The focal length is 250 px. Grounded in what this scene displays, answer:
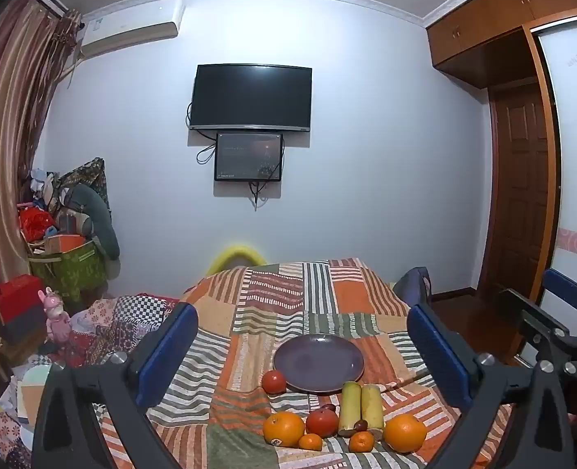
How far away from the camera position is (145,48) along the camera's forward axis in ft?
3.868

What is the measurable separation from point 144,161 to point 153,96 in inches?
17.23

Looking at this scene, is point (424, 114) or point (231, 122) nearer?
point (231, 122)

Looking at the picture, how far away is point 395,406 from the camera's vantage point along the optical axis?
33.4 cm

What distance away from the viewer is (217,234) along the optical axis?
151.9 centimetres

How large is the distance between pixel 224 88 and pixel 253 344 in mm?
1374

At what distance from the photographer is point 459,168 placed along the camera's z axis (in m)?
1.687

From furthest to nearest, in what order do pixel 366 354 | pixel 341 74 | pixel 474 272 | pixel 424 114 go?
pixel 474 272 → pixel 424 114 → pixel 341 74 → pixel 366 354

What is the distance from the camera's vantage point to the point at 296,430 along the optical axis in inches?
10.96

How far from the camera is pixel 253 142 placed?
137.0 centimetres

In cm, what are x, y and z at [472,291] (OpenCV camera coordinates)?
(178.0, 56.4, 193.0)

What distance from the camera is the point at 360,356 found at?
1.606 ft

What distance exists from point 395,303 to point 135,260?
1.553 m

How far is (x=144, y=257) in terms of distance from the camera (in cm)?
146.9

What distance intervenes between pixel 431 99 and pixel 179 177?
1.922 meters

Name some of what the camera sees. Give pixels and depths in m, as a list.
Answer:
- striped patchwork blanket (285, 295): 0.761 m
- round dark-purple plate (318, 363): 0.491 m
- big orange (283, 429): 0.277 m

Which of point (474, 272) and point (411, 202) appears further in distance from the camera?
point (474, 272)

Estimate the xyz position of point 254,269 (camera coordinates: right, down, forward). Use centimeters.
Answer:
(-11.9, 12.0, 86.3)
